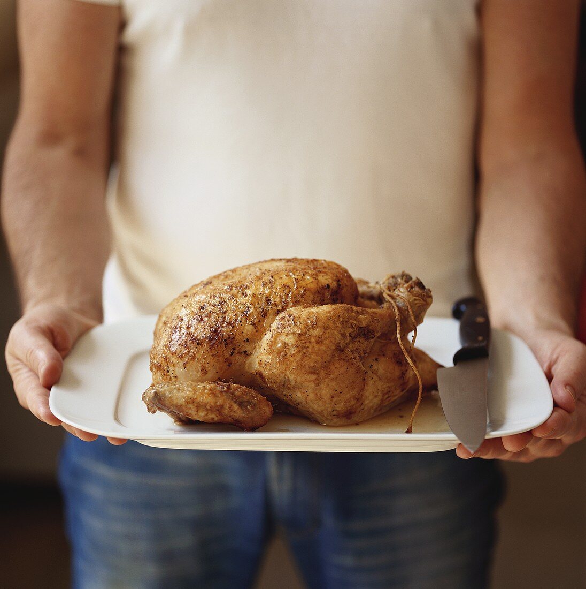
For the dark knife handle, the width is 26 millimetres.
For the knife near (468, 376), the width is 41 millimetres.
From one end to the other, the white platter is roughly 394 millimetres.
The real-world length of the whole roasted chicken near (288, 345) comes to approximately 205 millimetres.
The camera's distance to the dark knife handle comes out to 899 millimetres.
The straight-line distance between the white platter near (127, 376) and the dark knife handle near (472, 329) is 304 millimetres.
